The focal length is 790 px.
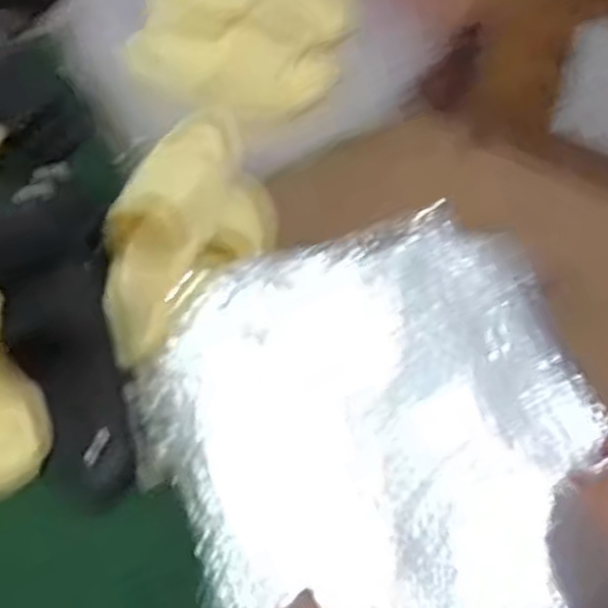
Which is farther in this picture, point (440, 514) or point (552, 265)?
point (552, 265)

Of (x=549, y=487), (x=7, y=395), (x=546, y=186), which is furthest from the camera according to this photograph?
(x=546, y=186)

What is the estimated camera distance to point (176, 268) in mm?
753

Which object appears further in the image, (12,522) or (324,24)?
(324,24)

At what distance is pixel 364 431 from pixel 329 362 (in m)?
0.071

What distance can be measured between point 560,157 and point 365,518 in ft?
1.505

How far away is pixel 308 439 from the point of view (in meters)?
0.677

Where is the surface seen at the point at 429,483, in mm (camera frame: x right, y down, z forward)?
(108, 154, 666)

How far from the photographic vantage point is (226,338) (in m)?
0.713

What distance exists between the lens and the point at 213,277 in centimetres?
75.8

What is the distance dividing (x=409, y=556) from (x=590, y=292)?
36.2 centimetres

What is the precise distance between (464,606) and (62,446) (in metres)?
0.393

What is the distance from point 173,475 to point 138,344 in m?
0.133

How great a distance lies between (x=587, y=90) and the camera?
30.73 inches

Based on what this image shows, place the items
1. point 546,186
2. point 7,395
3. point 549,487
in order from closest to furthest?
point 549,487 → point 7,395 → point 546,186

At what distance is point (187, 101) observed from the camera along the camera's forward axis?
0.925 m

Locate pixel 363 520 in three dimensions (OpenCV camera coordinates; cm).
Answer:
(5.0, 18.4, 65.4)

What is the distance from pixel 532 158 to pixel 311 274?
294 millimetres

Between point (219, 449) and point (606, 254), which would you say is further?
point (606, 254)

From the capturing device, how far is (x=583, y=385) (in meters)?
0.700

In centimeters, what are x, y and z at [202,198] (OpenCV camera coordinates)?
(-9.7, -10.0, 75.7)

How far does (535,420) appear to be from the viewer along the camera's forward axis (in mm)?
679

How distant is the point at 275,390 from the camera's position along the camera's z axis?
0.692 metres
